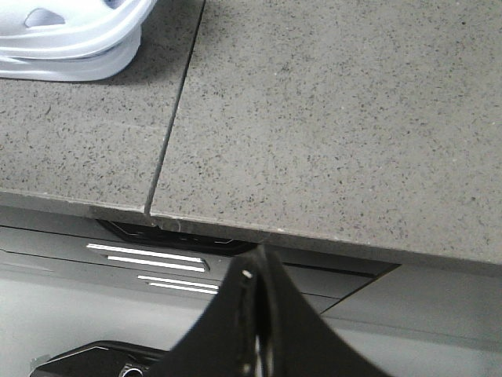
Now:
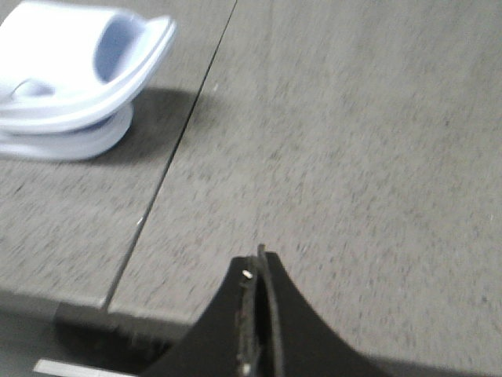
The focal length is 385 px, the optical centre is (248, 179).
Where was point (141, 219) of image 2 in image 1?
[165, 137]
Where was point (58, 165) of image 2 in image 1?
[79, 86]
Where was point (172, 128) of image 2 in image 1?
[183, 41]
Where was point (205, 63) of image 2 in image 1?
out of view
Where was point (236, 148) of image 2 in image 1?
[248, 61]
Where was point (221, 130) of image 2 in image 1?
[232, 42]
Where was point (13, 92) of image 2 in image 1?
[26, 19]
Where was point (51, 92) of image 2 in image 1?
[62, 18]
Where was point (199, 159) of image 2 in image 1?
[212, 75]
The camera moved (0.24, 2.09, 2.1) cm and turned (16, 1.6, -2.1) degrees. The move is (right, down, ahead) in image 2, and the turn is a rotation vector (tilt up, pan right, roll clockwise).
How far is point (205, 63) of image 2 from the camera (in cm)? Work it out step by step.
Match in image 1: out of view, so can't triangulate
Estimated depth ≈ 41.7 cm
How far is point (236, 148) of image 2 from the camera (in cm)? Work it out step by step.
Match in image 1: (248, 61)
Lens distortion: small
With the camera's turn undone = (248, 61) rotated by (-16, -1.6, 2.1) degrees = (240, 172)
Parallax in y = 172 − 148 = 24 px
Pixels from centre = 172 − 179 = -7 px
Depth = (focal length × move down − pixels from centre × move ahead) ÷ parallax = (385 × 2.09 − (-7) × 2.1) ÷ 24 = (804.65 − (-14.7)) ÷ 24 = 819.35 ÷ 24 = 34.1 cm
